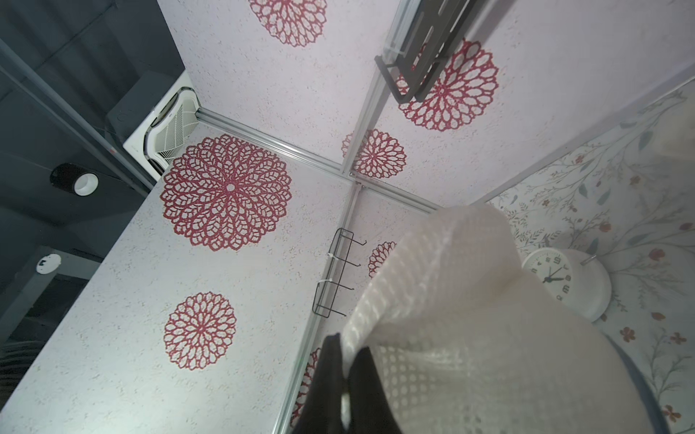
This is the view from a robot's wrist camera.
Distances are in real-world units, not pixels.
range the spot at pixel [483, 94] to the spot at pixel [601, 186]: 26 centimetres
depth gap the spot at pixel [502, 166] vs the spot at pixel [483, 94]: 13 centimetres
the spot at pixel [601, 186] depth: 42 centimetres
distance camera to the spot at pixel [289, 22]: 50 centimetres
the spot at pixel [502, 166] / the spot at pixel [289, 22] distance: 61 centimetres
range to the spot at pixel [539, 184]: 55 centimetres
the spot at pixel [172, 377] behind the spot at pixel [458, 58] (depth): 11 centimetres
